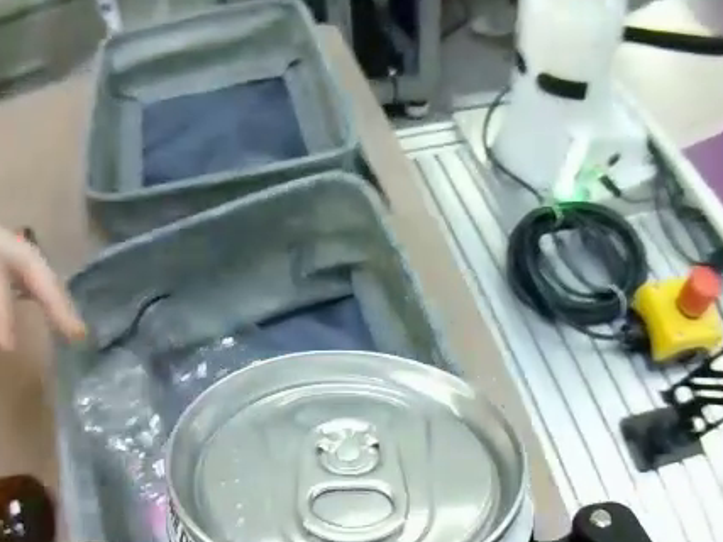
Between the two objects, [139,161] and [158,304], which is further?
[139,161]

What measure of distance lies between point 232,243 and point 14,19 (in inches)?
125.09

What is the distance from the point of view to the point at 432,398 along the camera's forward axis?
0.11 meters

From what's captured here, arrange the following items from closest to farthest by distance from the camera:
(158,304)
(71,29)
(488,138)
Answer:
1. (158,304)
2. (488,138)
3. (71,29)

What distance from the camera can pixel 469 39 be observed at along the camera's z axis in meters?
2.32

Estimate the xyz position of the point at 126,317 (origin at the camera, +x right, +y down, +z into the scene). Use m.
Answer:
(-0.167, 0.031, 0.413)

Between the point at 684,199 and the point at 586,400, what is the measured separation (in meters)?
0.33

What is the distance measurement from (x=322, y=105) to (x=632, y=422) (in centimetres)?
43.1

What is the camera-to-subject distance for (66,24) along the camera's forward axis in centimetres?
261.1

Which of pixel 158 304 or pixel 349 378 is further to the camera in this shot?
pixel 158 304

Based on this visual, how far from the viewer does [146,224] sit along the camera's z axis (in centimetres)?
44.9

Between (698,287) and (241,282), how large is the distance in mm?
415

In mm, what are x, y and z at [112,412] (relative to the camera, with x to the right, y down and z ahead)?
(-168, 94, 384)

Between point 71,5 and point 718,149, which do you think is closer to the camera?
point 718,149

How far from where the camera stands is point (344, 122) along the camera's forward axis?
489 mm

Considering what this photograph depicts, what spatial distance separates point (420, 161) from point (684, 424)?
44.5cm

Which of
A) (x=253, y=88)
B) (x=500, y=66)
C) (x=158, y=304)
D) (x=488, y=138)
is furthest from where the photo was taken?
(x=500, y=66)

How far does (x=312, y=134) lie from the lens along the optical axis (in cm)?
58.6

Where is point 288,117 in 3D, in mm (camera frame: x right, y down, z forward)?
(-72, -156, 608)

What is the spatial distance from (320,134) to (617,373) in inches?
14.74

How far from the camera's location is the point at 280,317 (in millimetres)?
449

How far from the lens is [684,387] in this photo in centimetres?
55.0

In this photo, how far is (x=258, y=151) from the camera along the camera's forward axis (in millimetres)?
575
